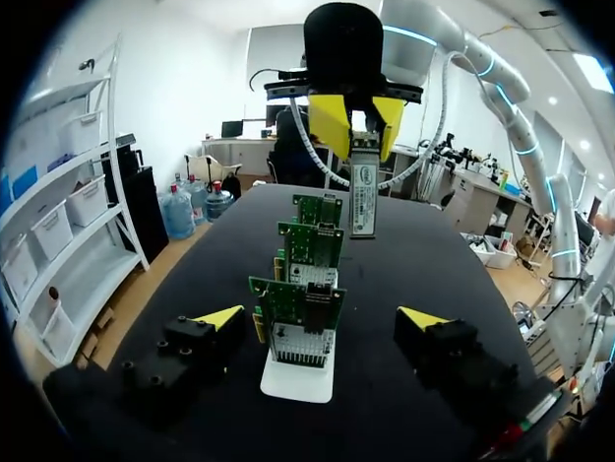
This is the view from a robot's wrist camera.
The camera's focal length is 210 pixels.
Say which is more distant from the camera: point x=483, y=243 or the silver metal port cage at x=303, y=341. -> Point x=483, y=243
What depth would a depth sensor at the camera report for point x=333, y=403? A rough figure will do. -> 17cm
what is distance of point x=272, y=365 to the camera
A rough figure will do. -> 20cm
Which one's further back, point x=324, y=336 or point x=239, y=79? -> Point x=239, y=79
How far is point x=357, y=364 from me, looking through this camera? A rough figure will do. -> 21cm
